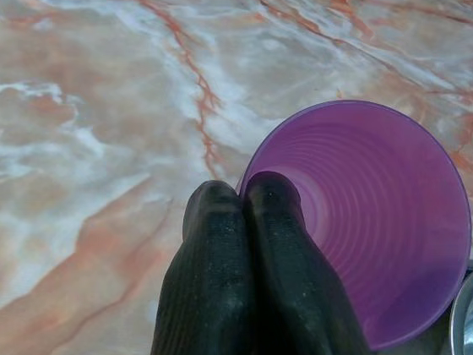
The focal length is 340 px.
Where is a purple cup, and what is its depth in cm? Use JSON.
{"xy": [386, 209], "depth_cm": 14.0}
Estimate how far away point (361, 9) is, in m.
0.523
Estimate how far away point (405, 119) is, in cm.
11.3
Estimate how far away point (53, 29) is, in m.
0.325
